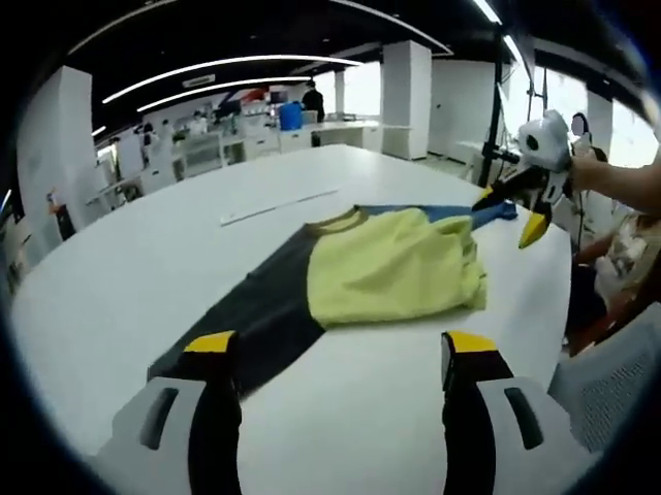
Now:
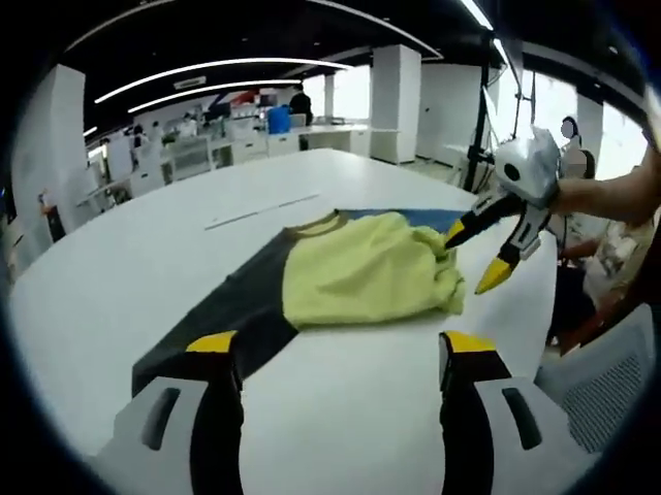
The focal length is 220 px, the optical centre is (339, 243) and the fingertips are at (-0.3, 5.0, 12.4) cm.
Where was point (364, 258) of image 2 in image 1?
[389, 253]
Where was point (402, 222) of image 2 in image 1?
[422, 218]
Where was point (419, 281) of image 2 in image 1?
[448, 275]
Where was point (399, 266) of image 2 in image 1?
[427, 260]
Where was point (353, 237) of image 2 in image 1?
[376, 233]
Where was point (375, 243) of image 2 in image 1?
[399, 239]
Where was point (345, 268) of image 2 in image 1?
[370, 264]
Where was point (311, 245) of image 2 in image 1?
[334, 241]
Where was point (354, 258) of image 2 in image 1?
[379, 253]
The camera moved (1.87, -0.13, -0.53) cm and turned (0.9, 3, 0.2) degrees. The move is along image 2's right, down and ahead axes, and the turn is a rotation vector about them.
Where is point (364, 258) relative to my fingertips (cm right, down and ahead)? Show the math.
Match in image 1: (389, 253)
Lens distortion: too large to triangulate
Depth ≈ 30.2 cm
Right of the camera = (x − centre x) × depth / focal length = (364 − 339) × 30.2 / 220 = 3.4 cm
Down from the camera = (y − centre y) × depth / focal length = (258 − 243) × 30.2 / 220 = 2.1 cm
From the fingertips = (right, down, depth) − fingertips = (3.4, 2.1, 30.2) − (-0.3, 5.0, 12.4) = (3.7, -2.9, 17.8) cm
Would the fingertips close on that exact spot? no
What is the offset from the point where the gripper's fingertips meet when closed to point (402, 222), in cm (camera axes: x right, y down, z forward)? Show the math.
Match in image 1: (422, 218)
Lens distortion: too large to triangulate
Depth ≈ 33.9 cm
Right of the camera ≈ 10.0 cm
Down from the camera ≈ -3.3 cm
From the fingertips = (right, down, depth) − fingertips = (10.0, -3.3, 33.9) − (-0.3, 5.0, 12.4) = (10.3, -8.3, 21.5) cm
Would the fingertips close on that exact spot? no
